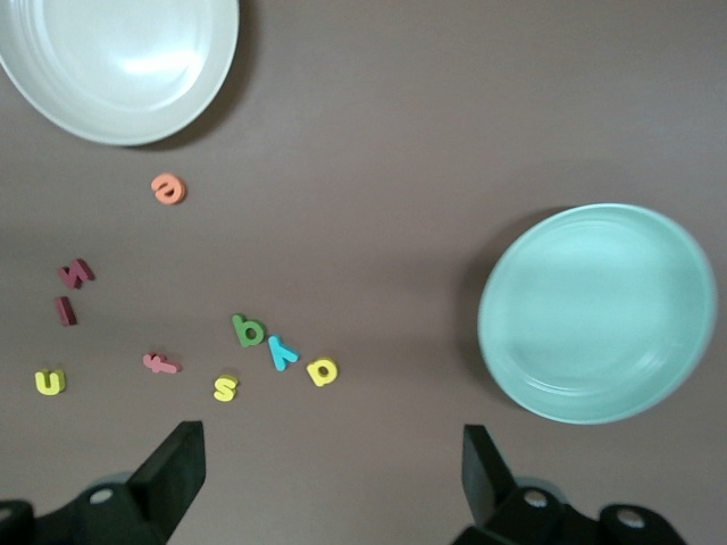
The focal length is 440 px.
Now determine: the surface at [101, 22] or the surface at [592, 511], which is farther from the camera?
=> surface at [592, 511]
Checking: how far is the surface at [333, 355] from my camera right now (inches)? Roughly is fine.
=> 17
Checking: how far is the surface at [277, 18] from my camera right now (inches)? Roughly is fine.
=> 14
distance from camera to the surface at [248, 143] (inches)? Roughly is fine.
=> 15
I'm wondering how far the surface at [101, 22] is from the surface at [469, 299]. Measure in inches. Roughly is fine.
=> 15
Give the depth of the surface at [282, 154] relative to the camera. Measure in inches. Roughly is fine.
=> 15
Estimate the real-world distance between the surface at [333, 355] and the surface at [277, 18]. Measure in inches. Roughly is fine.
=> 12
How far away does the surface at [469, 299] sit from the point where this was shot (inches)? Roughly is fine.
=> 16
